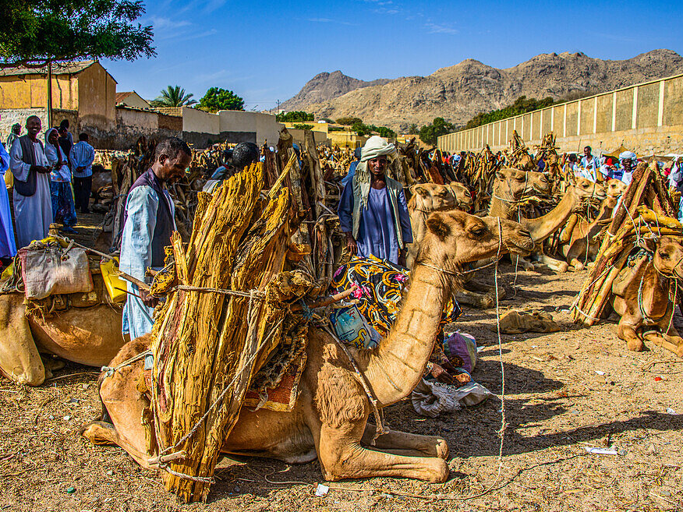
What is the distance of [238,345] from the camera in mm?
2915

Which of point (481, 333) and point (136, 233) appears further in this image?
point (481, 333)

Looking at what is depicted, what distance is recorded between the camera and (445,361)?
15.5 ft

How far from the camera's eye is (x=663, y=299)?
5954mm

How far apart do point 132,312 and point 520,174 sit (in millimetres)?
8257

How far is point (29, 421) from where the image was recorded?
12.3ft

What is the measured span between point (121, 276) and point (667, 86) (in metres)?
30.2

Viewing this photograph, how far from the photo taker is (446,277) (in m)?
3.10

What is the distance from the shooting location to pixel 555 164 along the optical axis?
15797 millimetres

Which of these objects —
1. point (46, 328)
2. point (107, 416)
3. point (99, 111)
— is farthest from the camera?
point (99, 111)

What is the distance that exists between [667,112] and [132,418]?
30.2 meters

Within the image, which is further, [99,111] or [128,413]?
[99,111]

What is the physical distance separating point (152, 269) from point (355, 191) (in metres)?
2.64

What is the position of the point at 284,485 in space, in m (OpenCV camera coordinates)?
(-0.34, 1.36, 3.12)

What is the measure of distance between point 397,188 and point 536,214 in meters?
6.76

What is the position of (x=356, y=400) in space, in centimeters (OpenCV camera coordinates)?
(8, 83, 304)

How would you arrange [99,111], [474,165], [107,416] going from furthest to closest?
[99,111], [474,165], [107,416]

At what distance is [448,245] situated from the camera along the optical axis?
10.2 feet

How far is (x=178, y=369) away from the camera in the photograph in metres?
2.84

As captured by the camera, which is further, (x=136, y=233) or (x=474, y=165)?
(x=474, y=165)

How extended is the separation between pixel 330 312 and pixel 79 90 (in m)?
26.0

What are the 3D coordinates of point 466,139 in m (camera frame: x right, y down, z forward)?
(14.98, -14.07, 63.74)

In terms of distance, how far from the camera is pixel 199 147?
36.0 m
